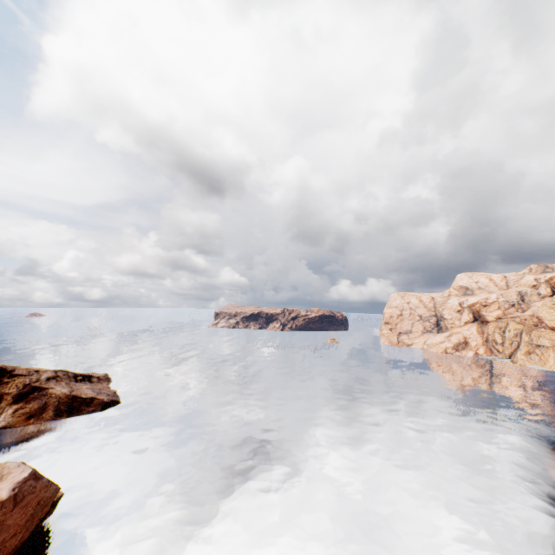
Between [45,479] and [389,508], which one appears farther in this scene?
[389,508]

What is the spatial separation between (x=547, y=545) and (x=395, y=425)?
82.3 ft

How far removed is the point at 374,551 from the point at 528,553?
1451 centimetres

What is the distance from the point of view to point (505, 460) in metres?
41.0

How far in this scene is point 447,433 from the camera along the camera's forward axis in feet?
161

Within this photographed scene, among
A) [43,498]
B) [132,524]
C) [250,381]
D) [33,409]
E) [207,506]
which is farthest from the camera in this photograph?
[250,381]

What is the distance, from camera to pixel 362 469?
3800cm

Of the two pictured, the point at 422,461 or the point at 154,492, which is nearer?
the point at 154,492

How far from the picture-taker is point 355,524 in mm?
28766

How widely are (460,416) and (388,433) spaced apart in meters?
19.6

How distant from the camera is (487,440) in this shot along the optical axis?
46.8 metres

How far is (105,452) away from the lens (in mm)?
40312

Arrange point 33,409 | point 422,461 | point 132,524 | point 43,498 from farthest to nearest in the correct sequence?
1. point 33,409
2. point 422,461
3. point 132,524
4. point 43,498

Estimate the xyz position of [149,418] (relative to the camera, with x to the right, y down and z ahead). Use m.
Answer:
(-23.74, 26.15, 51.50)

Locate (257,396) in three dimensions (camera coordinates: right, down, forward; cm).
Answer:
(-451, 2755, 6412)

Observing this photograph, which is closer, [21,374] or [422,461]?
[422,461]

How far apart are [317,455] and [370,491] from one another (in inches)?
355

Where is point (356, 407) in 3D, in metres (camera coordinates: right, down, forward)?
(17.04, 27.84, 59.59)

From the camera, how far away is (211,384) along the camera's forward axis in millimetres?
71812

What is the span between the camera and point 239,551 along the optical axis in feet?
83.2

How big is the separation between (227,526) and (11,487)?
756 inches

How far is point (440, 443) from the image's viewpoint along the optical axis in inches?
1790

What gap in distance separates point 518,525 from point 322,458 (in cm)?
2185
